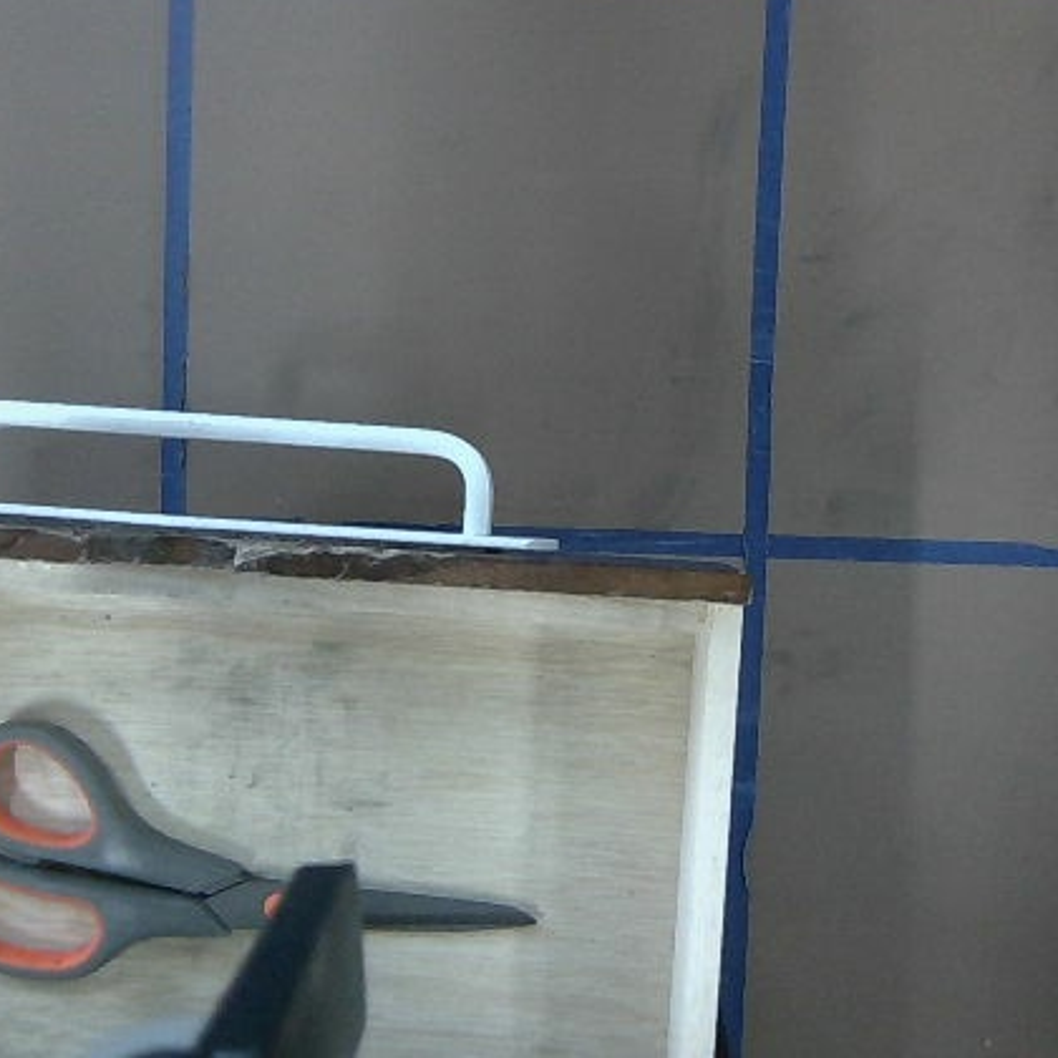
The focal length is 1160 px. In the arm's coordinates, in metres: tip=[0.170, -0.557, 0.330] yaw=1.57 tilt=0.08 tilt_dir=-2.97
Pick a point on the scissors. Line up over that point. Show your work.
Scissors: at (74, 882)
Where the gripper would land: (668, 622)
Gap right in the picture ≈ -0.189 m
Gap up in the picture ≈ -0.078 m
Picture right, in the arm's axes = (cos(yaw), sin(yaw)) = (cos(1.57), sin(1.57)) = (0.001, 1.000)
Picture up, in the arm's axes = (-sin(yaw), cos(yaw)) = (-1.000, 0.001)
Move = gap right × picture right + gap up × picture up = -0.189 × (0.001, 1.000) + (-0.078) × (-1.000, 0.001) = (0.078, -0.189) m
New position = tip + move = (0.170, -0.557) + (0.078, -0.189) = (0.248, -0.746) m
Length of the move = √(0.078² + (-0.189)²) = 0.204 m
Lined up already (within 0.02 m)? 0.204 ≥ 0.02, so no
